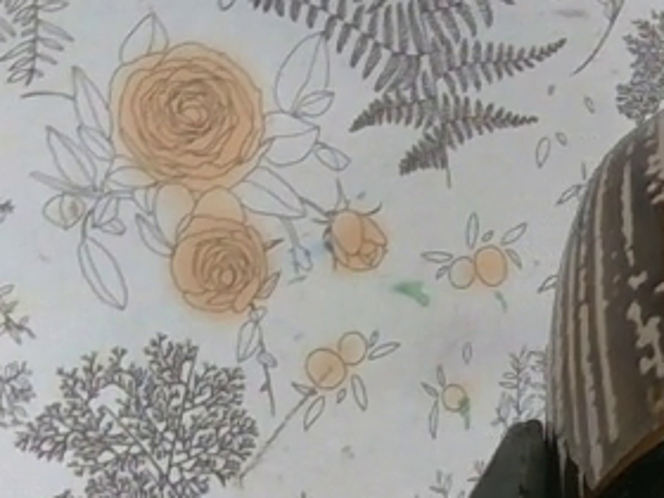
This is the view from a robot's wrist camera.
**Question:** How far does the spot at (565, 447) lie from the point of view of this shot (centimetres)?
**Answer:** 12

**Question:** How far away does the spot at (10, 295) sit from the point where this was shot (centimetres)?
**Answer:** 29

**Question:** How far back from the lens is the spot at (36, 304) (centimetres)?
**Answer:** 29

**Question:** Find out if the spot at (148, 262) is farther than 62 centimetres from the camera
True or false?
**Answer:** false

